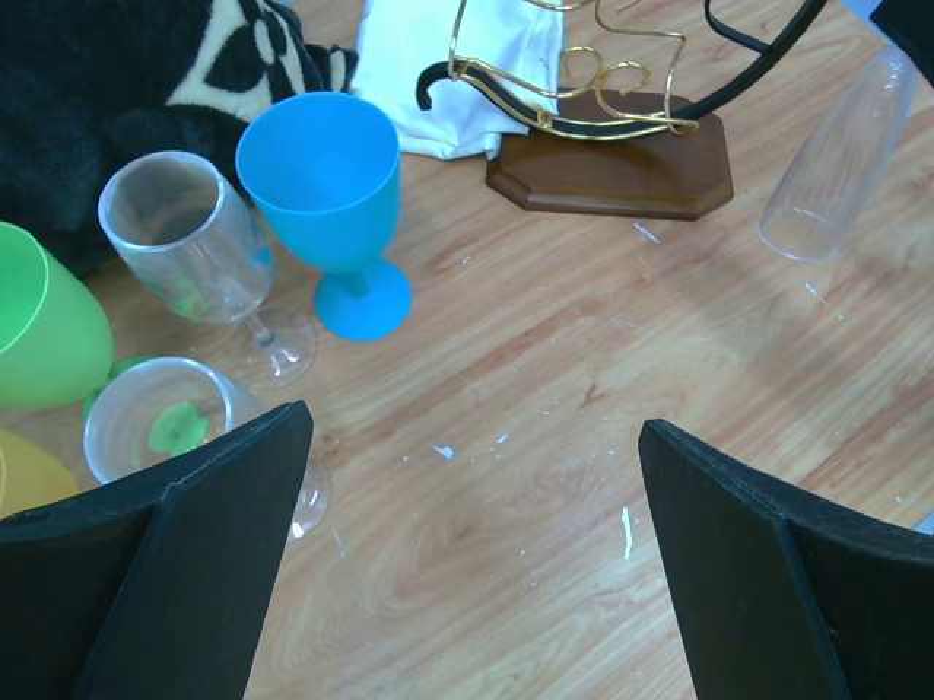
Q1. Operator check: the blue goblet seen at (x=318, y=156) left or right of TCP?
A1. left

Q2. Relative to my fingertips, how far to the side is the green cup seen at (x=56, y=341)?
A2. 20.3 centimetres to the left

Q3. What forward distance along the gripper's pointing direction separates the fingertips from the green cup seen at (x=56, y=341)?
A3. 9.3 centimetres

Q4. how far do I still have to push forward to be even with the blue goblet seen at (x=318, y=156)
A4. 22.7 centimetres

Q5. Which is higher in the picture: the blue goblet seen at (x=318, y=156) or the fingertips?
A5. the blue goblet seen at (x=318, y=156)

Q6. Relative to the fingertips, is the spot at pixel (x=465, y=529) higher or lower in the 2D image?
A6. lower

